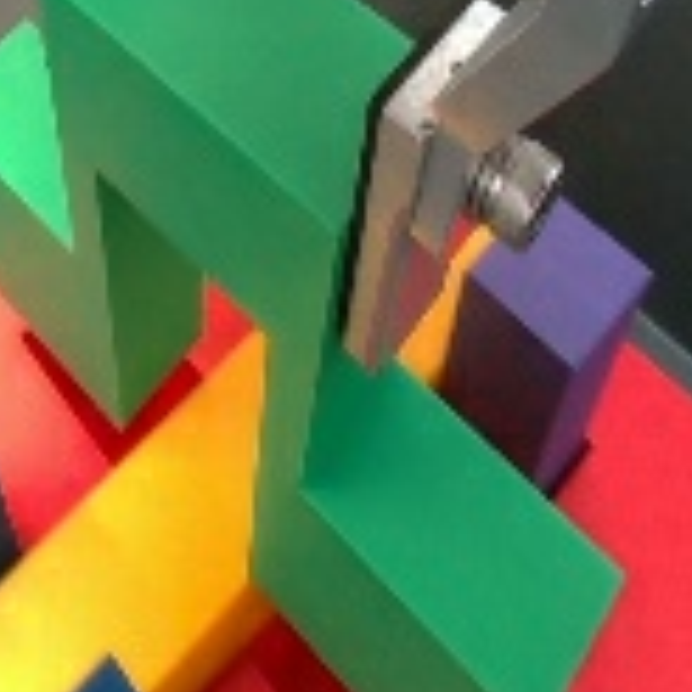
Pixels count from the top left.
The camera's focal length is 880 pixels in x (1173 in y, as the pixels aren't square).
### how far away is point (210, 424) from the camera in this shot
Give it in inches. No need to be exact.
I'd estimate 9 in.

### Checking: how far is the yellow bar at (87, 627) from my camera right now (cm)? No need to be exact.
Looks like 19 cm.

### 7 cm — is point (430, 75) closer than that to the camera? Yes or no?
no

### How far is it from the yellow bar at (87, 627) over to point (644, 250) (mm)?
237 mm or so.

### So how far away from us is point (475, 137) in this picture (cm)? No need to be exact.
Maybe 11 cm.

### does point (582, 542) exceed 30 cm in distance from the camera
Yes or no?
no

